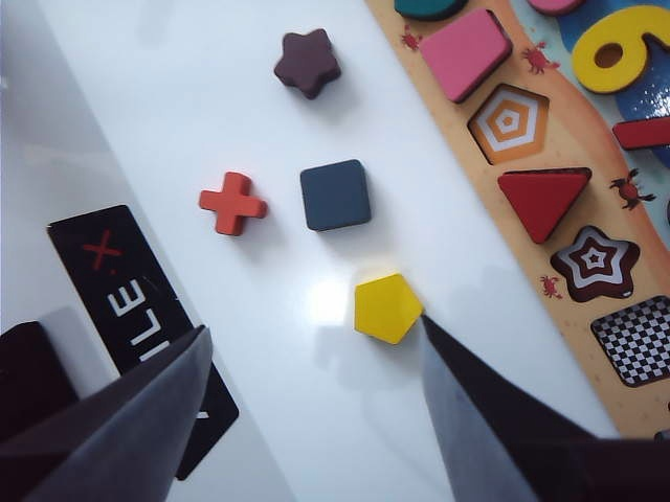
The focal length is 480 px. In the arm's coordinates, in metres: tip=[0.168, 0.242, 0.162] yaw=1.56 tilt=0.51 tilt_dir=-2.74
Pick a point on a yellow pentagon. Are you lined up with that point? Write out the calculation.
Yellow pentagon: pixel (389, 307)
Going straight down, the gripper lands at: (360, 309)
Error right in the picture ≈ 0.014 m
Error up in the picture ≈ 0.002 m
Picture right, in the arm's axes = (cos(yaw), sin(yaw)) = (cos(1.56), sin(1.56)) = (0.011, 1.000)
Picture up, in the arm's axes = (-sin(yaw), cos(yaw)) = (-1.000, 0.011)
Move = error right · picture right + error up · picture up = 0.014 · (0.011, 1.000) + 0.002 · (-1.000, 0.011) = (-0.002, 0.014) m
New position = tip + move = (0.168, 0.242) + (-0.002, 0.014) = (0.166, 0.256) m
Length of the move = √((-0.002)² + 0.014²) = 0.014 m
Lined up (within 0.02 m)? 0.014 < 0.02, so yes
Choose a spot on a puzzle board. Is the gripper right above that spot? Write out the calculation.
Puzzle board: pixel (578, 140)
Going straight down, the gripper lands at: (360, 309)
Error right in the picture ≈ 0.091 m
Error up in the picture ≈ 0.082 m
Picture right, in the arm's axes = (cos(yaw), sin(yaw)) = (cos(1.56), sin(1.56)) = (0.011, 1.000)
Picture up, in the arm's axes = (-sin(yaw), cos(yaw)) = (-1.000, 0.011)
Move = error right · picture right + error up · picture up = 0.091 · (0.011, 1.000) + 0.082 · (-1.000, 0.011) = (-0.081, 0.092) m
New position = tip + move = (0.168, 0.242) + (-0.081, 0.092) = (0.087, 0.334) m
Length of the move = √((-0.081)² + 0.092²) = 0.123 m
Lined up (within 0.02 m)? 0.123 ≥ 0.02, so no
